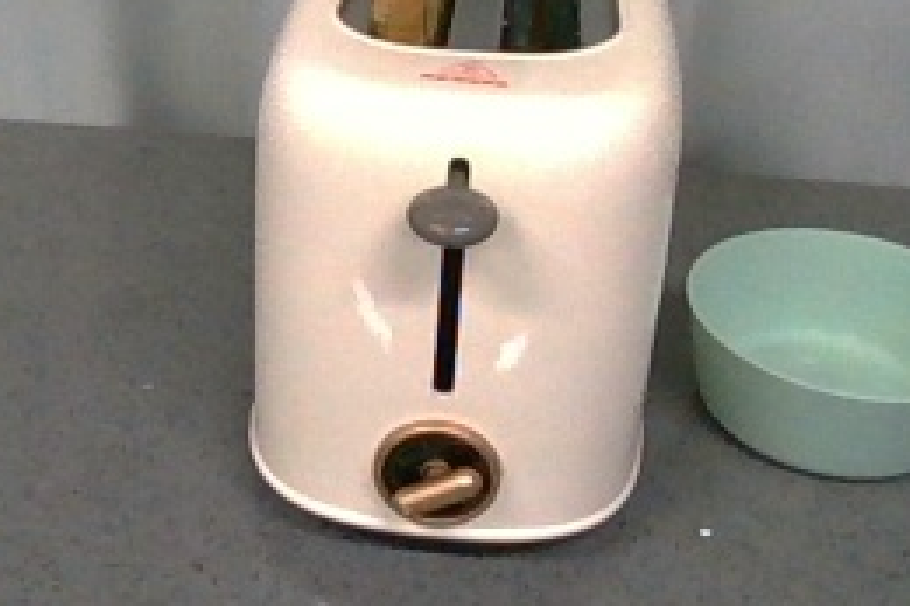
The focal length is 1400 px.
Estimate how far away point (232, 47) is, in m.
0.726
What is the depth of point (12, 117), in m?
0.763
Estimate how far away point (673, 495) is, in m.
0.492
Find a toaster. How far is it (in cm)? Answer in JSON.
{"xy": [463, 197], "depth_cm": 36.9}
